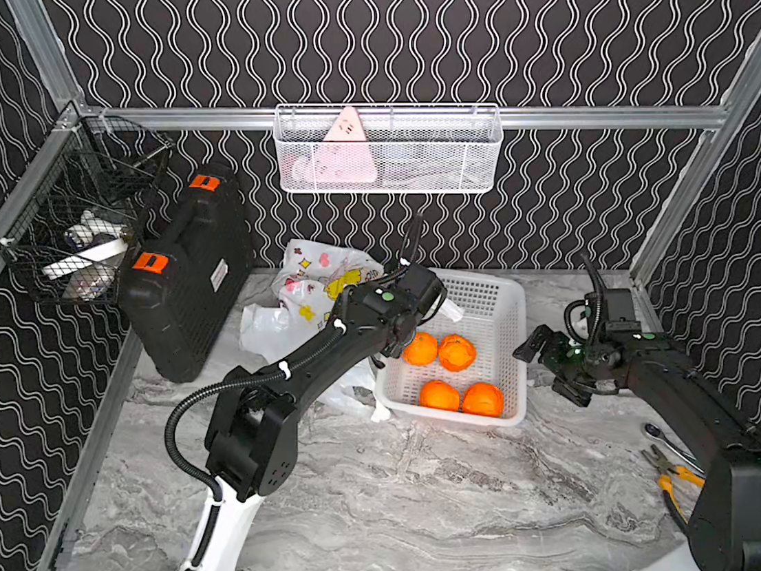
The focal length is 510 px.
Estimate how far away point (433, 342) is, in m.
1.033
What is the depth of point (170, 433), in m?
0.510
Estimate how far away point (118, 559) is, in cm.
83.0
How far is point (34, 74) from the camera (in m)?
0.852
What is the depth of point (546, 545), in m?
0.843
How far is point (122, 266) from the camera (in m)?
0.758
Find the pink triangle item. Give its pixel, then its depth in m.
(345, 156), 0.880 m
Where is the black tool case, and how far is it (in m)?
(180, 293), 0.898 m
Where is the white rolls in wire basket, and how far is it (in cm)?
(97, 245), 76.8 cm
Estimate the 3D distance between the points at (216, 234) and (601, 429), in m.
0.824
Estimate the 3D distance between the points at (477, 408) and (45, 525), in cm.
78.2
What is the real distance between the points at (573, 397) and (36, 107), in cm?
101.9
